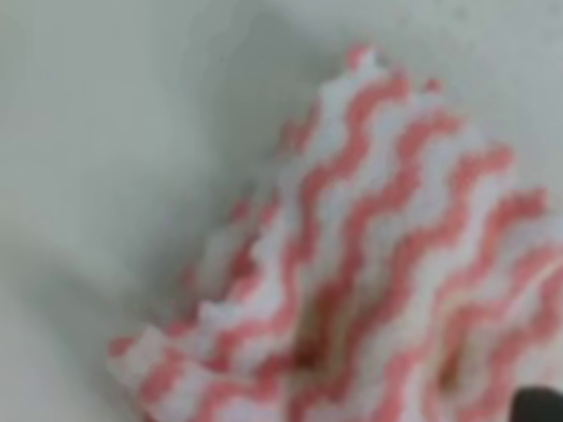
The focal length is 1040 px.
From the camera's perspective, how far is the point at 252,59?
0.917ft

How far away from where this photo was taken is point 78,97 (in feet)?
0.900

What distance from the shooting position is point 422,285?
255 mm

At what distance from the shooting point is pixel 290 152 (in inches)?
10.45

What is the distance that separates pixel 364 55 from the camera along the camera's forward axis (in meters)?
0.266

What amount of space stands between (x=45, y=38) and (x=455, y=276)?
12.2cm

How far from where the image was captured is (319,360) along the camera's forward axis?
257mm

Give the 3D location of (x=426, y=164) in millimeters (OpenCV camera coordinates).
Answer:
(36, -12, 261)

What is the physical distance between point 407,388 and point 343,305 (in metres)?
0.025

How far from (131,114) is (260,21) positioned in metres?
0.043

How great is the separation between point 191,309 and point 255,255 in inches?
0.85

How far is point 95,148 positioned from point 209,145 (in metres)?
0.030

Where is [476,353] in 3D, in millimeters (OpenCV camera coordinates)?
(48, 35, 261)

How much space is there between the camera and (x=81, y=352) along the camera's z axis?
27.1 cm

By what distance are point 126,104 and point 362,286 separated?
7.9 centimetres

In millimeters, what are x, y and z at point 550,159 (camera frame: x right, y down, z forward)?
(73, -14, 287)

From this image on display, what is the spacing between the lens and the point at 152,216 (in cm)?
27.4

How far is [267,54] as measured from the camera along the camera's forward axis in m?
0.280
